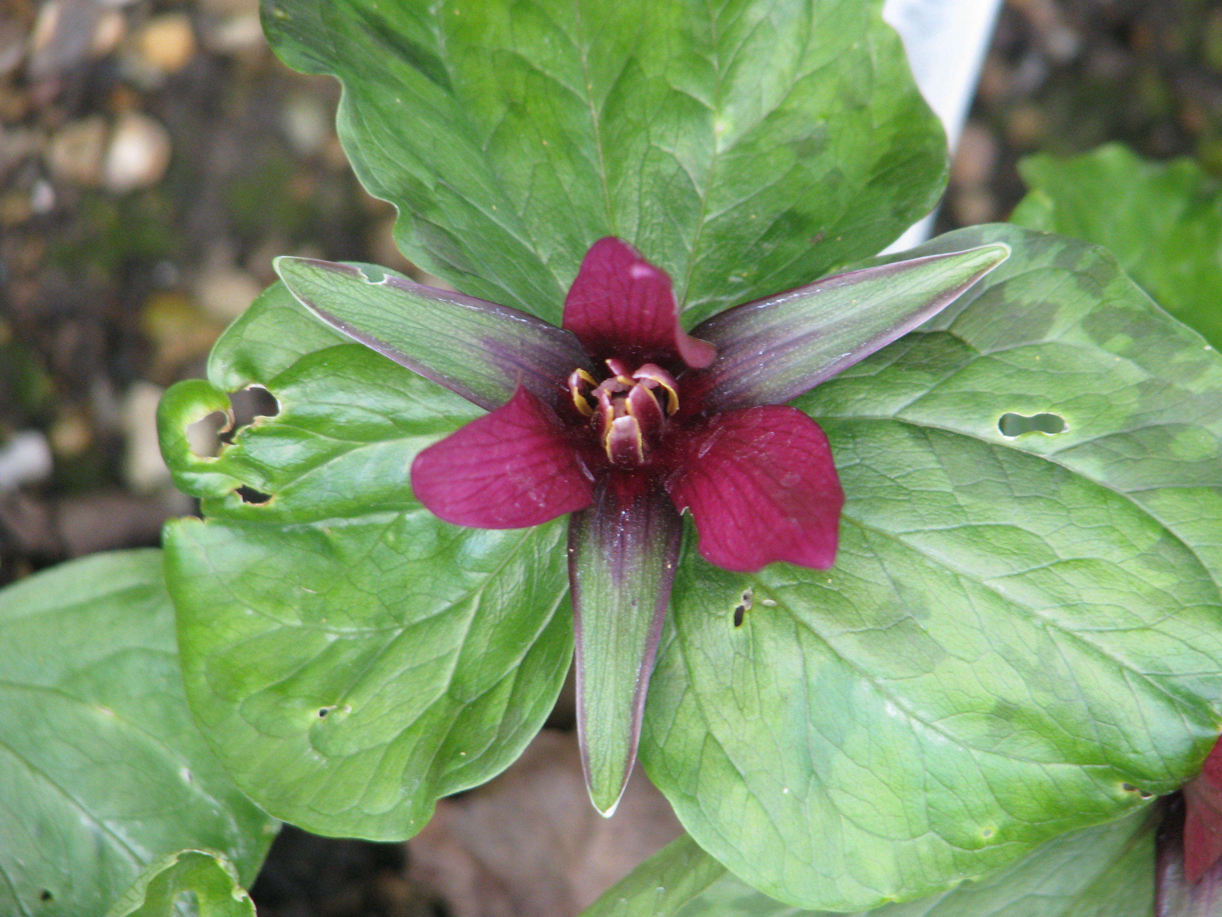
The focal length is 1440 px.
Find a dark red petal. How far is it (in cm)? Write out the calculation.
Pixel: (504, 470)
Edges: (412, 483), (579, 459)
Size in pixels = sqrt((579 - 412)**2 + (483 - 459)**2) = 169 px
True size ~ 1.7 cm
Depth = focal length * true size / size in pixels = 1440 * 1.7 / 169 = 14.5 cm
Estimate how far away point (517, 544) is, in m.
0.171
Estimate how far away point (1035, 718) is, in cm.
15.9
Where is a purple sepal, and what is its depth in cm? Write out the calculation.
Pixel: (829, 327)
Edges: (699, 380), (1007, 251)
Size in pixels = sqrt((1007 - 699)**2 + (380 - 251)**2) = 334 px
True size ~ 3.5 cm
Depth = focal length * true size / size in pixels = 1440 * 3.5 / 334 = 15.1 cm
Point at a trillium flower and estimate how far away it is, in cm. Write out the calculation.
Pixel: (637, 433)
Edges: (417, 457), (1003, 256)
Size in pixels = sqrt((1003 - 417)**2 + (457 - 256)**2) = 620 px
True size ~ 6.4 cm
Depth = focal length * true size / size in pixels = 1440 * 6.4 / 620 = 14.9 cm
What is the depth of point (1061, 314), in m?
0.160
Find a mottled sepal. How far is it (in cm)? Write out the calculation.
Pixel: (617, 621)
Edges: (602, 812), (629, 477)
Size in pixels = sqrt((629 - 602)**2 + (812 - 477)**2) = 336 px
True size ~ 3.5 cm
Depth = focal length * true size / size in pixels = 1440 * 3.5 / 336 = 15.0 cm
